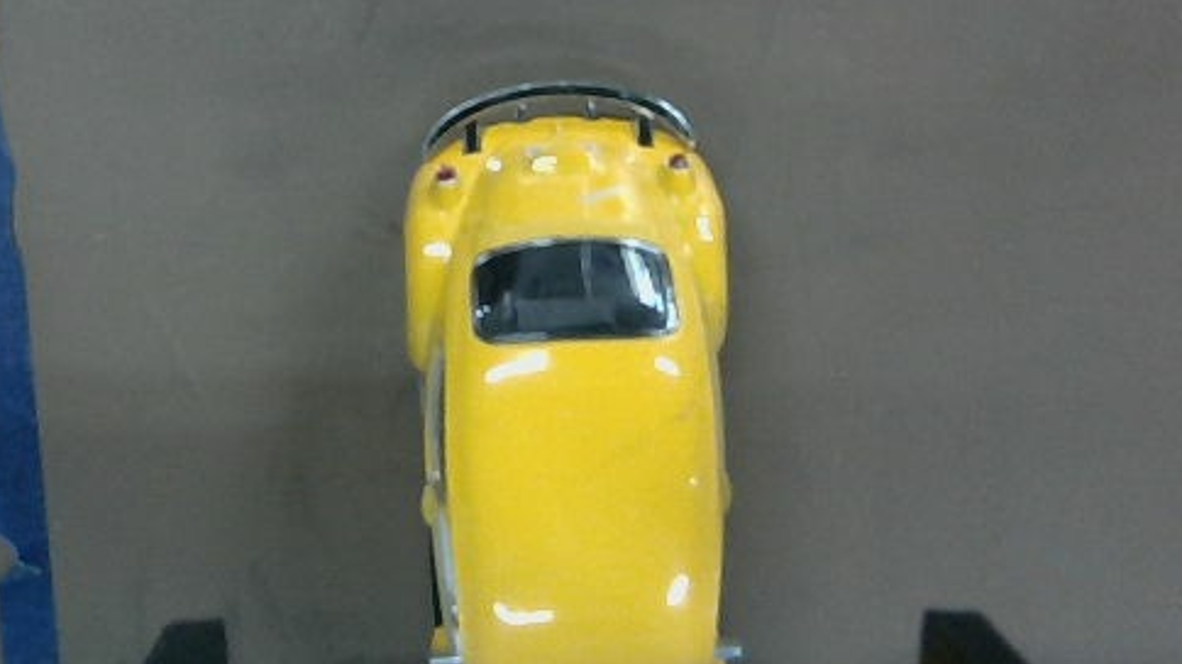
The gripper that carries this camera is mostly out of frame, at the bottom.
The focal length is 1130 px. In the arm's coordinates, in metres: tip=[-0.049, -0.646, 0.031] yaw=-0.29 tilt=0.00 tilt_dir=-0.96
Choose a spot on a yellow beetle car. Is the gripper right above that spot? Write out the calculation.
Yellow beetle car: pixel (567, 257)
Where the gripper would land: (569, 651)
Error right in the picture ~ 0.000 m
Error up in the picture ~ 0.056 m
Picture right, in the arm's axes = (cos(yaw), sin(yaw)) = (cos(-0.29), sin(-0.29)) = (0.958, -0.286)
Picture up, in the arm's axes = (-sin(yaw), cos(yaw)) = (0.286, 0.958)
Move = error right * picture right + error up * picture up = 0.000 * (0.958, -0.286) + 0.056 * (0.286, 0.958) = (0.016, 0.054) m
Target = tip + move = (-0.049, -0.646) + (0.016, 0.054) = (-0.033, -0.592) m
Distance to move = sqrt(0.016**2 + 0.054**2) = 0.056 m
Lined up (within 0.02 m)? 0.056 >= 0.02, so no
